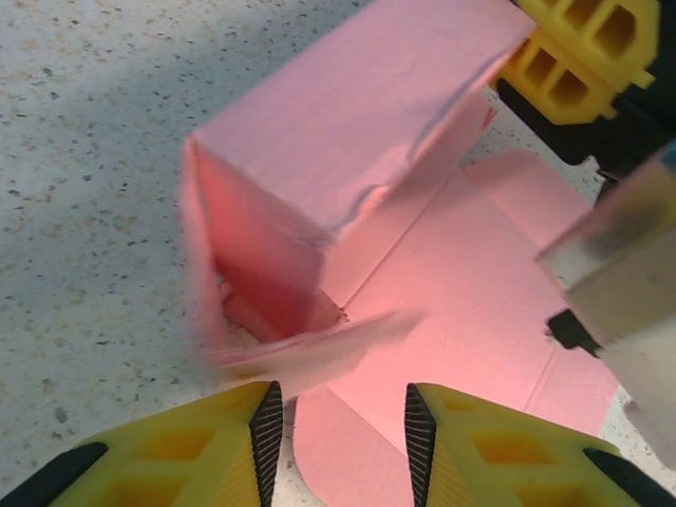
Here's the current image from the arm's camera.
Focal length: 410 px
The z-distance from the camera to the spot at pixel <515, 181> is 245 mm.
The front-to-back separation from the spot at pixel <293, 216> back to the spot at pixel <176, 201> is 97 mm.
The estimated depth of the spot at pixel <421, 348> from the camera is 194 mm.
